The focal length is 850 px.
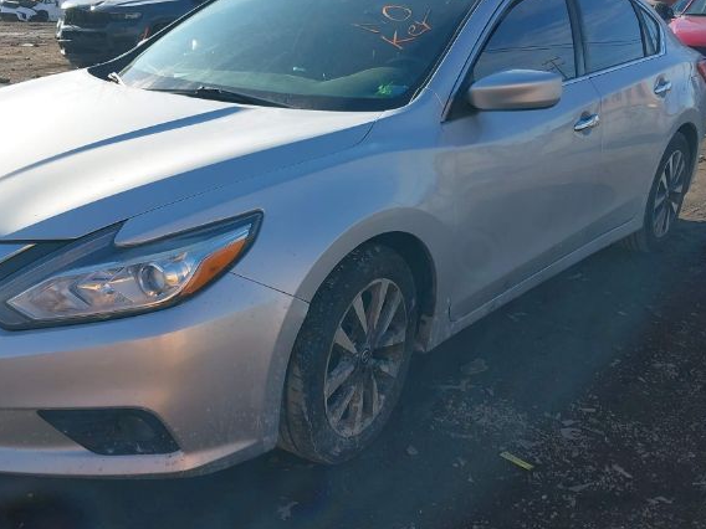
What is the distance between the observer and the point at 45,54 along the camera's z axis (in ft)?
57.8

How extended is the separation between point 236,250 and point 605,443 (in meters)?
1.76

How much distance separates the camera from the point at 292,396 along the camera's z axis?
2638 mm

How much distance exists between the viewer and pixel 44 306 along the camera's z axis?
2.22 metres

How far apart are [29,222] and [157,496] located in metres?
1.05

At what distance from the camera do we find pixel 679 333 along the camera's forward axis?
14.4ft

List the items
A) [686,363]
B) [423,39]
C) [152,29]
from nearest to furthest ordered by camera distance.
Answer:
[423,39], [686,363], [152,29]

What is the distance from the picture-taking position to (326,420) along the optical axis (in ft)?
9.16

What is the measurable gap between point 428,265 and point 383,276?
28 cm

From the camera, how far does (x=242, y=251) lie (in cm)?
239

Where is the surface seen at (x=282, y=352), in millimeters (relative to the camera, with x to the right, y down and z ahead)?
(-208, 259, 2491)

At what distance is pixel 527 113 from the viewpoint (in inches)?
143

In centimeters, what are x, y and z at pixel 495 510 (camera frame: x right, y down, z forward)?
(47, 82, 284)

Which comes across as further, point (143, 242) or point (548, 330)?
point (548, 330)

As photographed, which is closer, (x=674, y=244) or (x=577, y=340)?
(x=577, y=340)

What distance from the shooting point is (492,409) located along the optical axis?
3.53 m

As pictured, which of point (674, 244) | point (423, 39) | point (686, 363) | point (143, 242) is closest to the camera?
point (143, 242)

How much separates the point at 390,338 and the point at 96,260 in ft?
4.02

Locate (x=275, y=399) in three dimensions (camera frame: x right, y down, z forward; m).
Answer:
(-0.23, 0.41, 2.53)

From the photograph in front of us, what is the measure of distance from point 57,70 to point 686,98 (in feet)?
38.1

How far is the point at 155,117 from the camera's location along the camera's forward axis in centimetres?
306

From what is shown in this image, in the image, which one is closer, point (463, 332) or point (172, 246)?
point (172, 246)

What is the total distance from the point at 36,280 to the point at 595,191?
292cm
